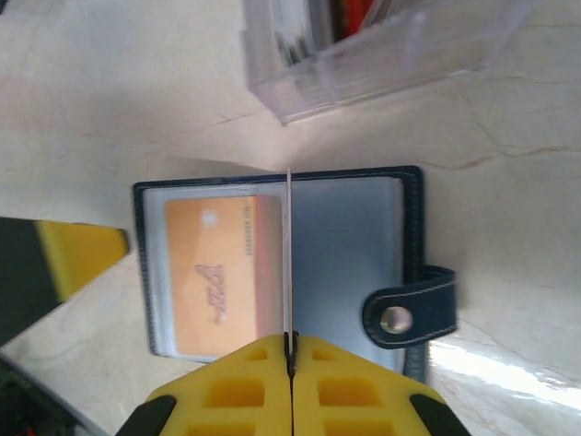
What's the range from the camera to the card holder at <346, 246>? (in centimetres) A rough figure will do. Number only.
16

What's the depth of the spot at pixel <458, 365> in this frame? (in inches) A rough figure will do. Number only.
6

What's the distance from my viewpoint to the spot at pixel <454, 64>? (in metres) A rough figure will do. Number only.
0.14

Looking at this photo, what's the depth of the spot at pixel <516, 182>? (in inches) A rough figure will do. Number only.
5

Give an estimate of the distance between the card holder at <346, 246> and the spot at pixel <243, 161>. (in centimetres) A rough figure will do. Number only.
8

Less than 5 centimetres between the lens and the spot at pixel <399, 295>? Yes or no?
No.

